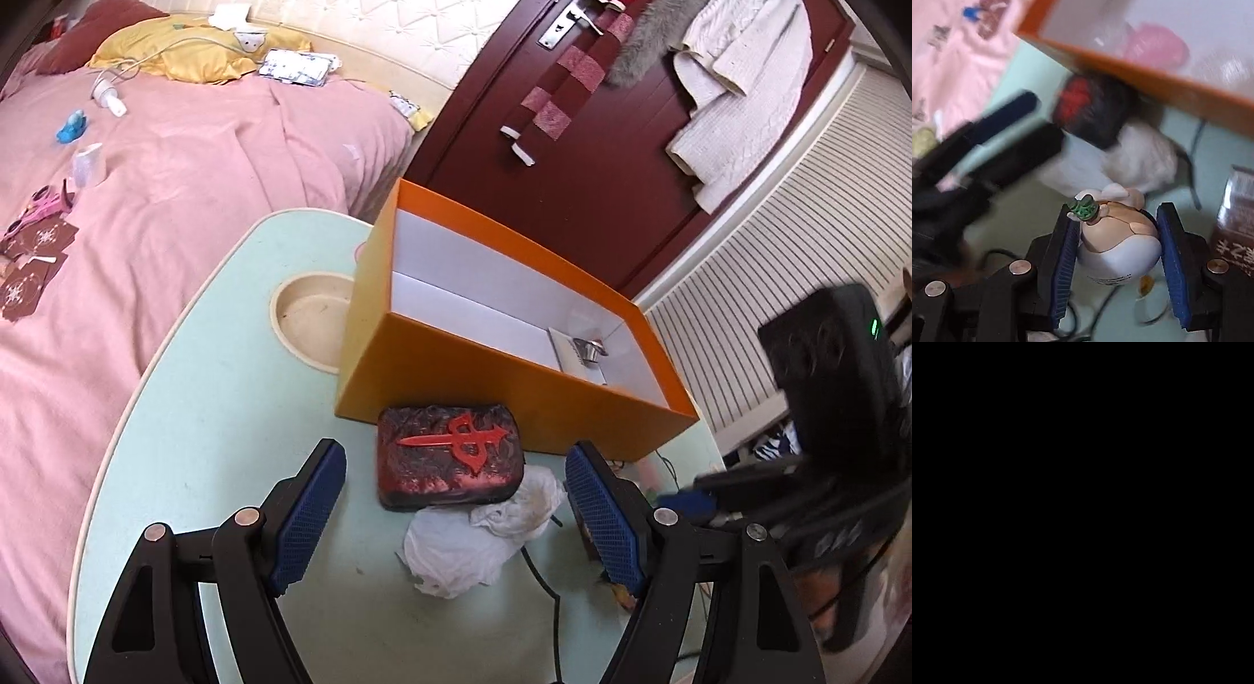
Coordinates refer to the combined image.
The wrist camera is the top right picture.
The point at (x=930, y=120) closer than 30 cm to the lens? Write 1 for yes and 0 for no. 0
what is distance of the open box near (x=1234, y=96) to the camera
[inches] approx. 3.4 in
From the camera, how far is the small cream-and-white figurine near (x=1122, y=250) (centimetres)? approx. 10.4 cm
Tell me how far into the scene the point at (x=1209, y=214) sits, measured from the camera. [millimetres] approx. 150 mm
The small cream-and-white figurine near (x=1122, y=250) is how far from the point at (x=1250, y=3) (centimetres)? approx. 17.0 cm
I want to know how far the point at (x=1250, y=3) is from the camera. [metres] approx. 0.141 m
